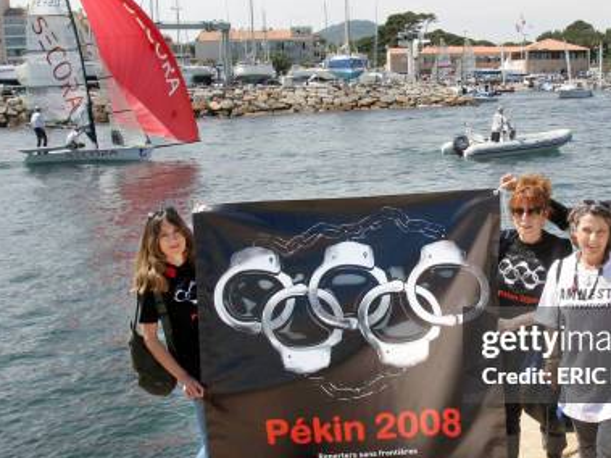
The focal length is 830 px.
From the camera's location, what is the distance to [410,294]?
427cm

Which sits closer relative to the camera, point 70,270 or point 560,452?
point 560,452

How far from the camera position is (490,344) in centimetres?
421

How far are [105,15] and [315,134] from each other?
21.5 metres

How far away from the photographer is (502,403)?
13.8 feet

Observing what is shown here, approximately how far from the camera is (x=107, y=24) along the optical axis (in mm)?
37389

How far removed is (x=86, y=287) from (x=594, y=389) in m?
13.8

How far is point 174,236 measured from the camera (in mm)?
4268

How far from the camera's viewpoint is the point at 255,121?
70263mm

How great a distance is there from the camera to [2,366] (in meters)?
11.7

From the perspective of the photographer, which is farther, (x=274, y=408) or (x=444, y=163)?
(x=444, y=163)

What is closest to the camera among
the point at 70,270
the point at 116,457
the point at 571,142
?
the point at 116,457

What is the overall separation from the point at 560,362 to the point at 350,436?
3.71 feet

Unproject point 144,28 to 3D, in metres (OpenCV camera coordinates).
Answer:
(-7.03, -8.80, 37.48)

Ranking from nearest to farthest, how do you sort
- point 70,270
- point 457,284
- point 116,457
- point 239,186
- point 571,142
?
point 457,284 < point 116,457 < point 70,270 < point 239,186 < point 571,142

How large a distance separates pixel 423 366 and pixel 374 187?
88.8 feet

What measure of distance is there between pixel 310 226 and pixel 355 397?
2.99 feet

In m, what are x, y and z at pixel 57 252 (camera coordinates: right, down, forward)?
(-5.99, 0.57, 20.76)

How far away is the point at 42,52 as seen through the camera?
39148 mm

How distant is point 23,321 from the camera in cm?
1418

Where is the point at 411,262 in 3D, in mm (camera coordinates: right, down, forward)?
(551, 171, 4283)

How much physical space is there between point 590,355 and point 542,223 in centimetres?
74

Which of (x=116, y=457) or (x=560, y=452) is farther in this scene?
(x=116, y=457)
